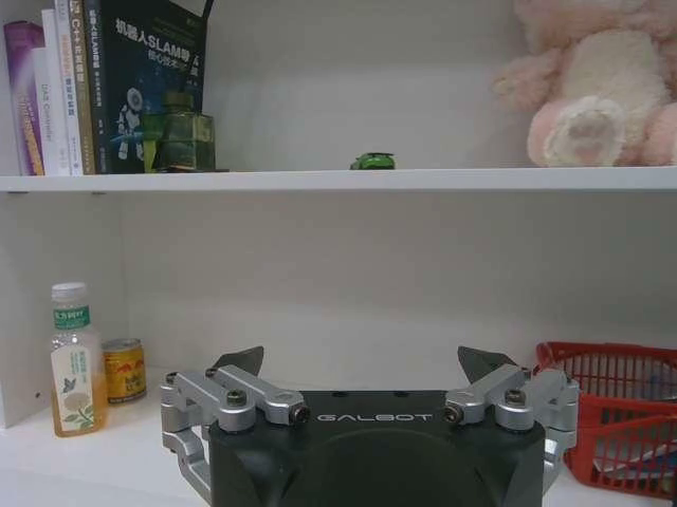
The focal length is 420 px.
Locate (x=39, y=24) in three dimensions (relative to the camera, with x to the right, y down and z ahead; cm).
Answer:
(-43.3, -33.6, 59.6)

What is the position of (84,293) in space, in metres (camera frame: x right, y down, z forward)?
(-0.348, 0.049, 0.561)

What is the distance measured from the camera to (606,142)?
14.35 inches

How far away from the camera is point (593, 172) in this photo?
352 mm

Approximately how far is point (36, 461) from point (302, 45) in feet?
2.207

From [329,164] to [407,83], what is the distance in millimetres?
165

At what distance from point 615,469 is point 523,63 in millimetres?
454

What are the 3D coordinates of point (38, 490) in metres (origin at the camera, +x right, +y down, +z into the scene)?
(-0.326, 0.253, 0.446)

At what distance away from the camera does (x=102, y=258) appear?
727mm

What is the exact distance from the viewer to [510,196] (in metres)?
0.592

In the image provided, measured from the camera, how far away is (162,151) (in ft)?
1.928

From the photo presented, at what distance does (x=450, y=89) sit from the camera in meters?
0.595

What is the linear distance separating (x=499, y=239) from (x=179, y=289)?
554 millimetres

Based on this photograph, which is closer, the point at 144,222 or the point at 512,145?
the point at 512,145

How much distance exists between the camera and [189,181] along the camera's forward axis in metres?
0.450

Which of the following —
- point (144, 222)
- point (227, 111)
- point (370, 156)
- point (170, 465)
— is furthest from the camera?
point (144, 222)

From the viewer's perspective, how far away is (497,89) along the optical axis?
0.467 metres

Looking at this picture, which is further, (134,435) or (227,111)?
(227,111)

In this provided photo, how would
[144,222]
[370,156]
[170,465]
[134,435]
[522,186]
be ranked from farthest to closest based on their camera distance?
1. [144,222]
2. [134,435]
3. [170,465]
4. [370,156]
5. [522,186]

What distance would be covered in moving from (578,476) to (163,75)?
75.9 centimetres

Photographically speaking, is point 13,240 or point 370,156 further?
point 13,240

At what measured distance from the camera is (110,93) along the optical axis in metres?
0.530

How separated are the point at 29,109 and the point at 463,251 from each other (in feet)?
2.108
